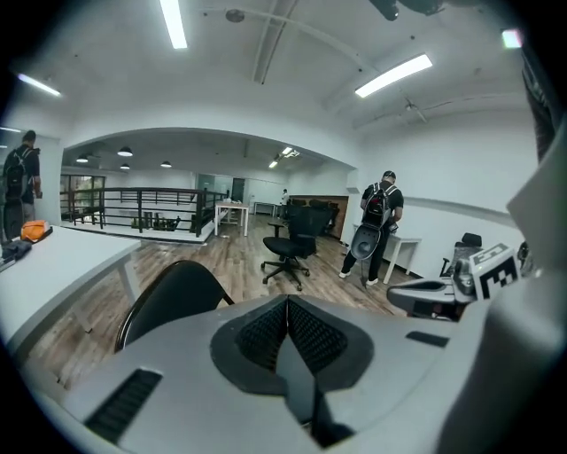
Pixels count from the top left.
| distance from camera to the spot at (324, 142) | 2.68 m. |
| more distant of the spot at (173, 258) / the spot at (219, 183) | The spot at (219, 183). |
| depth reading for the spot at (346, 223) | 3.63 m. |
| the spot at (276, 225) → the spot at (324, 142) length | 2.36 m. |
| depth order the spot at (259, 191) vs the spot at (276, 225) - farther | The spot at (259, 191). |
